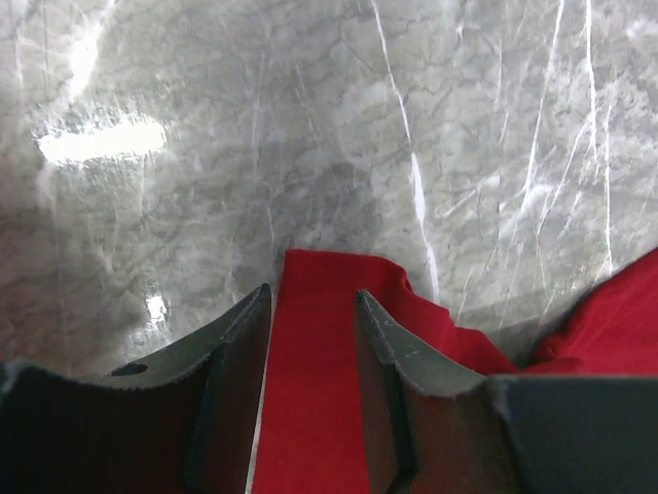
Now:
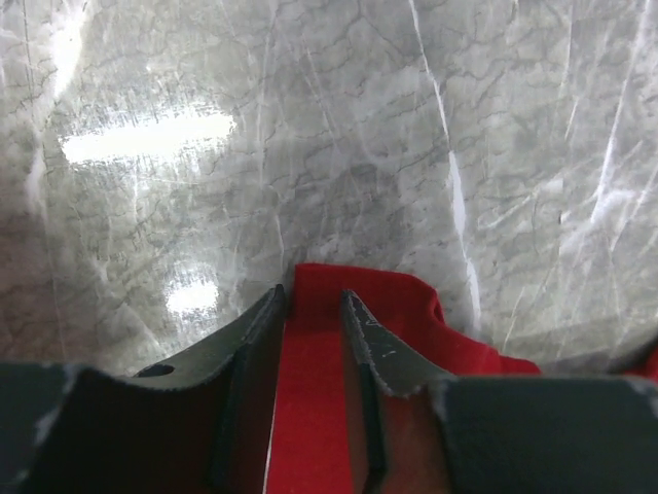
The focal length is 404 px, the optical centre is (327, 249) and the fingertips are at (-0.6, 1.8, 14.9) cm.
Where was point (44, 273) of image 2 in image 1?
[50, 264]
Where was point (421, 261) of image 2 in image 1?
[390, 246]
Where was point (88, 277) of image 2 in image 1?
[94, 267]
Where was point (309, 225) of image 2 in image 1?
[297, 216]
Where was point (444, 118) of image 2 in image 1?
[407, 125]
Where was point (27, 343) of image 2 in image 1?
[28, 333]
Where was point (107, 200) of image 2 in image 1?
[115, 194]
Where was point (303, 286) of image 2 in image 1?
[292, 270]
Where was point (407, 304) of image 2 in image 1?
[382, 283]
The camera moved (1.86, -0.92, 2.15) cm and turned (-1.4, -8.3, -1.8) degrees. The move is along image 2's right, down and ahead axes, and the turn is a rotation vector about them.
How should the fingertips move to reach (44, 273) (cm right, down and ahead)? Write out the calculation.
In image 1: (50, 264)
Lens distortion: small
Without the rotation = (50, 264) rotated by (1.4, 8.3, 1.8) degrees = (129, 246)
Shift in x = 129 - 44 = 85 px
Pixels from centre = 129 - 327 = -198 px
Depth = (focal length × move right - pixels from centre × move ahead) / shift = (404 × 1.86 - (-198) × 2.15) / 85 = (751.44 - (-425.7)) / 85 = 1177.14 / 85 = 13.8 cm
Right of the camera ≈ -9.8 cm
Down from the camera ≈ 0.8 cm
From the fingertips = (right, down, depth) - fingertips = (-9.8, 0.8, 13.8) - (-0.6, 1.8, 14.9) = (-9.2, -1.0, -1.1) cm
Would the fingertips close on that exact spot? no
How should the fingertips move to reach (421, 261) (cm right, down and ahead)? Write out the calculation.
In image 1: (390, 246)
Lens distortion: small
Without the rotation = (390, 246) rotated by (1.4, 8.3, 1.8) degrees = (452, 239)
Shift in x = 452 - 421 = 31 px
Pixels from centre = 452 - 327 = 125 px
Depth = (focal length × move right - pixels from centre × move ahead) / shift = (404 × 1.86 - 125 × 2.15) / 31 = (751.44 - 268.75) / 31 = 482.69 / 31 = 15.6 cm
Right of the camera = (x - centre x) × depth / focal length = (421 - 327) × 15.6 / 404 = 3.6 cm
Down from the camera = (y - centre y) × depth / focal length = (261 - 249) × 15.6 / 404 = 0.5 cm
From the fingertips = (right, down, depth) - fingertips = (3.6, 0.5, 15.6) - (-0.6, 1.8, 14.9) = (4.2, -1.3, 0.7) cm
Would the fingertips close on that exact spot? maybe
